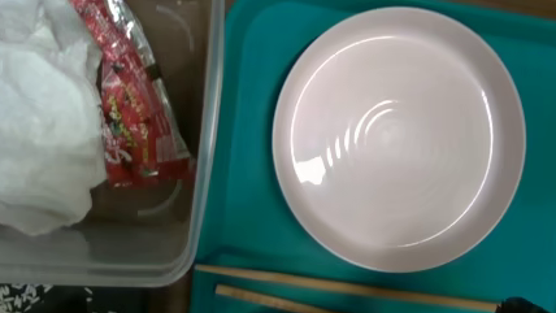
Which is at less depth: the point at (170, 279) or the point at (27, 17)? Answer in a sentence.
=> Weighing the point at (170, 279) against the point at (27, 17) for camera distance, the nearer is the point at (170, 279).
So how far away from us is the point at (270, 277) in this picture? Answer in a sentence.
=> From the lens, the point at (270, 277) is about 0.30 metres away.
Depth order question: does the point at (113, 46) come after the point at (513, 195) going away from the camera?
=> no
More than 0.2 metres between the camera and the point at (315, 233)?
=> yes
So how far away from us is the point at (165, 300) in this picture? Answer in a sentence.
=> As far as I can tell, the point at (165, 300) is 0.30 metres from the camera.
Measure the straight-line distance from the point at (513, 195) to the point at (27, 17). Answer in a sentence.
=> Between the point at (513, 195) and the point at (27, 17), the distance is 0.37 metres.
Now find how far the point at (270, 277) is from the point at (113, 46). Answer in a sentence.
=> The direct distance between the point at (113, 46) and the point at (270, 277) works out to 0.19 metres.
